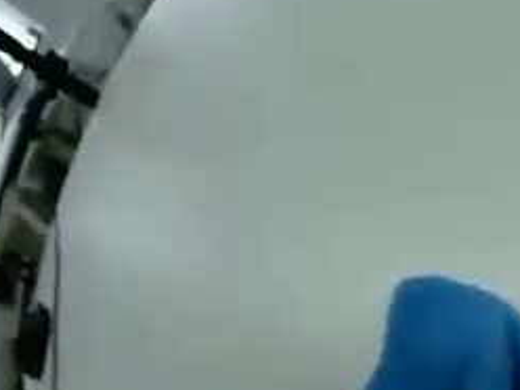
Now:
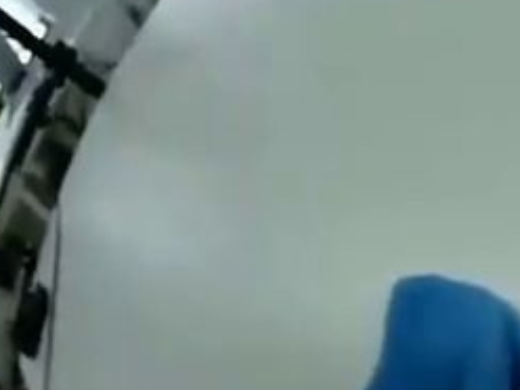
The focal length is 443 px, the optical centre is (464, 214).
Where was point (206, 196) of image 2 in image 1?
[203, 202]
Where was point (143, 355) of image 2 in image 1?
[145, 366]
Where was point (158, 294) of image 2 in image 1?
[158, 304]
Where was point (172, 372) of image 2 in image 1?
[176, 382]
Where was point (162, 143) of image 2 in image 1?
[157, 150]
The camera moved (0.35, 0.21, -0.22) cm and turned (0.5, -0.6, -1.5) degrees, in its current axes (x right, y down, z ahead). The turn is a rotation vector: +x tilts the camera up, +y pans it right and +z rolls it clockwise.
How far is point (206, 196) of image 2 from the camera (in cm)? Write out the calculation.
Same point in image 1: (203, 202)
Lens distortion: too large to triangulate
Estimated depth: about 24.8 cm
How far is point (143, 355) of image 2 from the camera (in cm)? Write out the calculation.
Same point in image 1: (145, 366)
Lens distortion: too large to triangulate
Estimated depth: about 22.3 cm
